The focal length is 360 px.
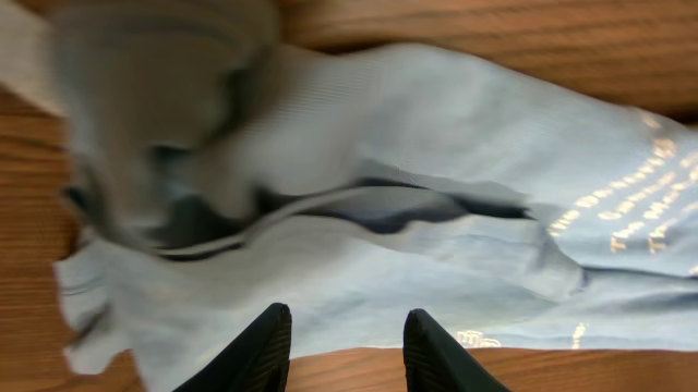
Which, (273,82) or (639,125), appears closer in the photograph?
(273,82)

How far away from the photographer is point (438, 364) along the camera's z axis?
0.210 ft

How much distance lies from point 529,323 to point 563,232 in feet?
0.226

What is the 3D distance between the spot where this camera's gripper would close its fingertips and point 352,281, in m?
0.070

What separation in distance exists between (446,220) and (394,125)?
50mm

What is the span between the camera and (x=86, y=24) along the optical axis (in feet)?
0.347

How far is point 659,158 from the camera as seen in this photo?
0.496 feet

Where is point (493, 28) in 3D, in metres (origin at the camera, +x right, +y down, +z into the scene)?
(0.050, -0.059, 0.123)

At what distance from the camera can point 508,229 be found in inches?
6.44

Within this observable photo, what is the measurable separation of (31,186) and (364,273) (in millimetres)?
140

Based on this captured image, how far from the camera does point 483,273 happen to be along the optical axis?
0.182 m

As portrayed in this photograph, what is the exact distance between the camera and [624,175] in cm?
15.5

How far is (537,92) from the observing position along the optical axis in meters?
0.135

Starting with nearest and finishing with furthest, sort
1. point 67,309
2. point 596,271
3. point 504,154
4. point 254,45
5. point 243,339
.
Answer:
point 243,339 < point 254,45 < point 504,154 < point 67,309 < point 596,271

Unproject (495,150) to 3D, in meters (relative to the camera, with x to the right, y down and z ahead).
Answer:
(0.059, -0.019, 0.144)

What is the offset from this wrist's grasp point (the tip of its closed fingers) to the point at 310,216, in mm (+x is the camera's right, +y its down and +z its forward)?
(-16, -26, 56)

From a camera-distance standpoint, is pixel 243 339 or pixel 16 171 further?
pixel 16 171

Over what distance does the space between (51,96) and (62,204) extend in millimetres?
48

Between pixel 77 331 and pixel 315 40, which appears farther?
pixel 77 331

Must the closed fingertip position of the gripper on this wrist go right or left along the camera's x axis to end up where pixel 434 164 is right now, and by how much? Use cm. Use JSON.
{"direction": "right", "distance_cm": 3.6}

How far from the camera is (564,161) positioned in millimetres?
149

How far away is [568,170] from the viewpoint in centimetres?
15.1

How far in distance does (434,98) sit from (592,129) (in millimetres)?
69

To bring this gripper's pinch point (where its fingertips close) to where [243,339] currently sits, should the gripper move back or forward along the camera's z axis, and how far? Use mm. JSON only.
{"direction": "back", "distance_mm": 24}

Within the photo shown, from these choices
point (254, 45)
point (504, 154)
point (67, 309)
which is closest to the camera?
point (254, 45)

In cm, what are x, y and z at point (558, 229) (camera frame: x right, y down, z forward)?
(10.4, 1.6, 17.6)

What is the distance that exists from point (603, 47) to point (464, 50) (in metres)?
0.055
